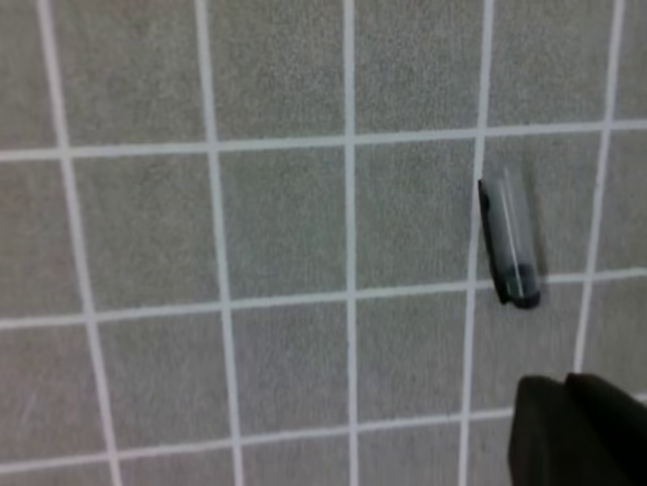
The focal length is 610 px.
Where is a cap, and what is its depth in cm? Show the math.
Pixel: (510, 243)
Edges: (502, 168), (520, 307)
Size in the image = sqrt((520 - 502)^2 + (307 - 168)^2) = 140 px
Actual size: about 4.3 cm
Distance = focal length * actual size / size in the image = 610 * 4.3 / 140 = 18.7 cm
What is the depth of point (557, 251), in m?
0.20
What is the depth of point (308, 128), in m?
0.17
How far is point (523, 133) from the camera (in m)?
0.18
